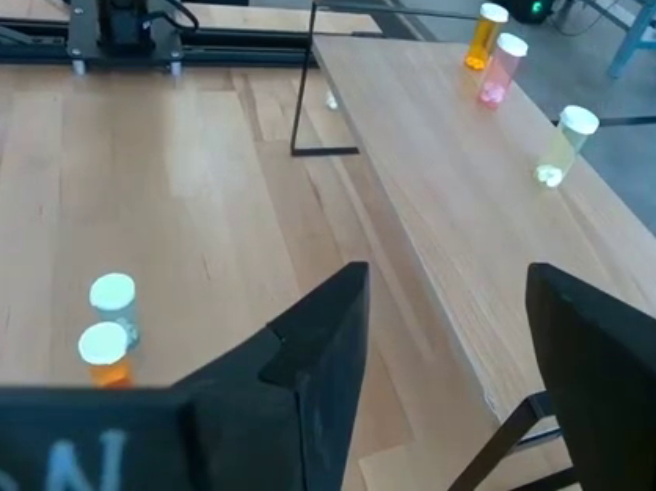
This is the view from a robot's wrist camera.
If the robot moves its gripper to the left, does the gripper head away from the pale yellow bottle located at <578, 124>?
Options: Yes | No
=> Yes
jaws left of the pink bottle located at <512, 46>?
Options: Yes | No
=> Yes
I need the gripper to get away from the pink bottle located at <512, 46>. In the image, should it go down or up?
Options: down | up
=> down
